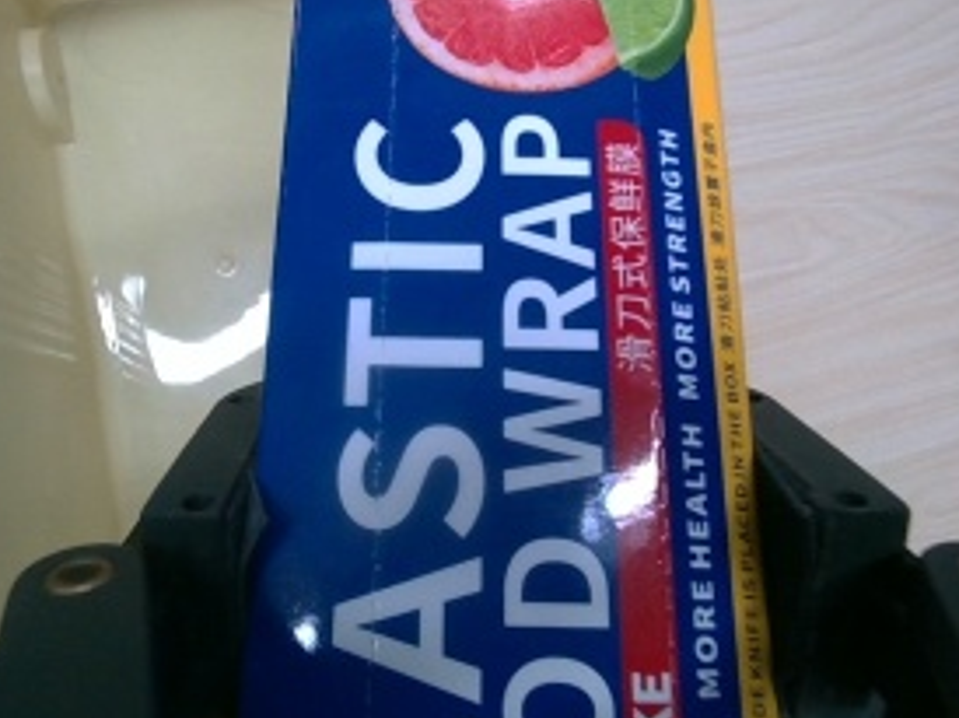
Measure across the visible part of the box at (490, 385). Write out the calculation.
True size ≈ 5.8 cm
Edges: (264, 385), (747, 385)
Size in the image = 747 - 264 = 483 px
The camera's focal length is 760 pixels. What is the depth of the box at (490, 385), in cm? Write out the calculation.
Depth = focal length × true size / size in the image = 760 × 5.8 / 483 = 9.1 cm
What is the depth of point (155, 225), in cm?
37.2
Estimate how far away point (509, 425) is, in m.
0.089
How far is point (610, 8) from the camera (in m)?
0.110
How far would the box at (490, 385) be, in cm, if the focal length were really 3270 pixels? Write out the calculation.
Depth = focal length × true size / size in the image = 3270 × 5.8 / 483 = 39.3 cm
